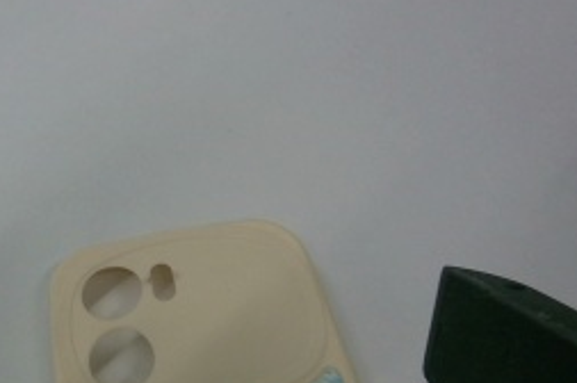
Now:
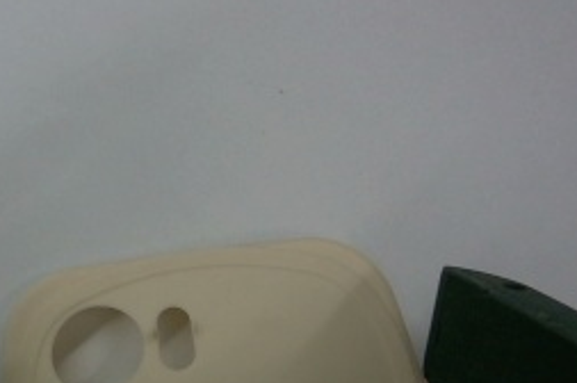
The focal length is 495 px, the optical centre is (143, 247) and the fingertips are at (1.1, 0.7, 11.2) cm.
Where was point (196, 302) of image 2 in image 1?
[176, 260]
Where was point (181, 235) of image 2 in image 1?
[166, 226]
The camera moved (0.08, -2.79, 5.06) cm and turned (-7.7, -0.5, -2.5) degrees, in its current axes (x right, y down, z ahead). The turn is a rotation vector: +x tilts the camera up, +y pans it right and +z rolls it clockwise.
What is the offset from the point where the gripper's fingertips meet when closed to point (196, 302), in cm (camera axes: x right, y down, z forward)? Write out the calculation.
Match in image 1: (176, 260)
Lens distortion: small
Without the rotation = (176, 260) rotated by (7.7, 0.5, 2.5) degrees = (181, 195)
Disparity in y = 195 − 302 = -107 px
Pixels from centre = 195 − 247 = -52 px
Depth = (focal length × move down − pixels from centre × move ahead) / disparity = (495 × (-2.79) − (-52) × 5.06) / (-107) = (-1381.05 − (-263.12)) / (-107) = -1117.93 / (-107) = 10.4 cm
Right of the camera = (x − centre x) × depth / focal length = (196 − 143) × 10.4 / 495 = 1.1 cm
Down from the camera = (y − centre y) × depth / focal length = (302 − 247) × 10.4 / 495 = 1.2 cm
Offset = (right, down, depth) − fingertips = (1.1, 1.2, 10.4) − (1.1, 0.7, 11.2) = (0.0, 0.5, -0.8) cm
Is that point where the fingertips would close? yes
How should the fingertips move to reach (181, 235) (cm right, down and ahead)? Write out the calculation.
Match in image 1: (166, 226)
Lens distortion: small
Without the rotation = (166, 226) rotated by (7.7, 0.5, 2.5) degrees = (173, 160)
Disparity in y = 160 − 235 = -75 px
Pixels from centre = 160 − 247 = -87 px
Depth = (focal length × move down − pixels from centre × move ahead) / disparity = (495 × (-2.79) − (-87) × 5.06) / (-75) = (-1381.05 − (-440.22)) / (-75) = -940.83 / (-75) = 12.5 cm
Right of the camera = (x − centre x) × depth / focal length = (181 − 143) × 12.5 / 495 = 1.0 cm
Down from the camera = (y − centre y) × depth / focal length = (235 − 247) × 12.5 / 495 = -0.3 cm
Offset = (right, down, depth) − fingertips = (1.0, -0.3, 12.5) − (1.1, 0.7, 11.2) = (-0.1, -1.0, 1.3) cm
Is that point where the fingertips would close? maybe
